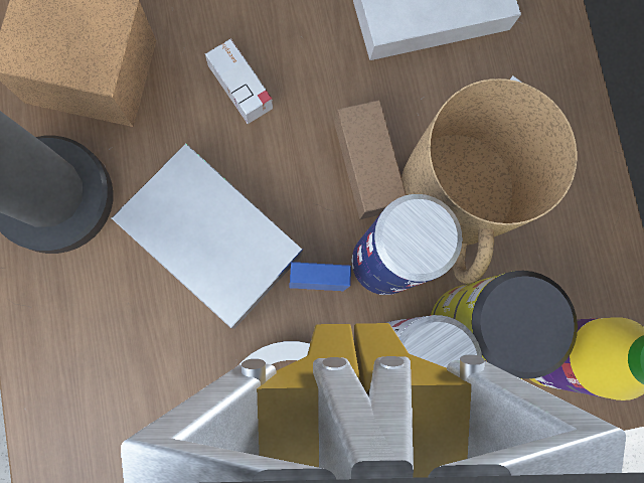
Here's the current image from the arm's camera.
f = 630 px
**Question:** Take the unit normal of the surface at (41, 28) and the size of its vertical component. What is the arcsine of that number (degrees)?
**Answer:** 90 degrees

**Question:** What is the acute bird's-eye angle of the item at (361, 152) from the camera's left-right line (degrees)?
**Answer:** 76 degrees

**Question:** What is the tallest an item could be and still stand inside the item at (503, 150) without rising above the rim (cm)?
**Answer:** 11 centimetres

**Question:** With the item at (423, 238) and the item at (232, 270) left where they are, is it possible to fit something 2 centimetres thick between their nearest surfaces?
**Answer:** Yes

